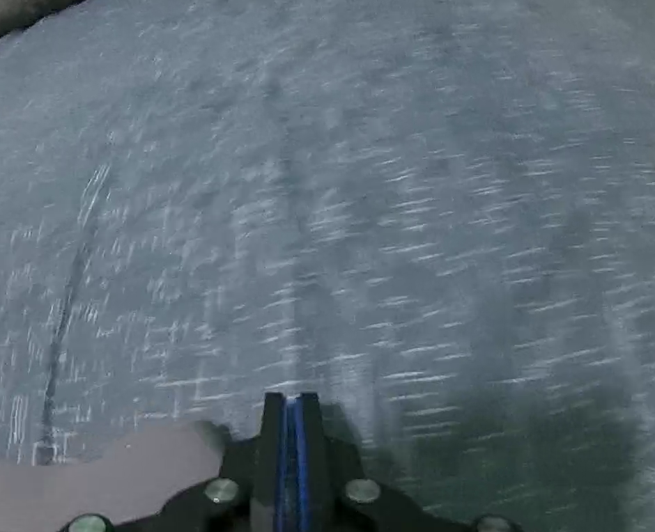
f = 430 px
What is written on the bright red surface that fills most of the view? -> The surface that fills most of the view is blue-grey rather than red, and no writing is legible on it.
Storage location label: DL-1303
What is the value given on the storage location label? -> DL-1303
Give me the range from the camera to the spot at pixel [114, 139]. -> 25.6 cm.
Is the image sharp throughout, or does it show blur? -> The image is rather soft and shows some blur.
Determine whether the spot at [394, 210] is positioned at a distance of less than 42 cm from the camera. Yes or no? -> Yes.
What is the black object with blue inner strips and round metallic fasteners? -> It is a gripper, with its dark fingers held close together.
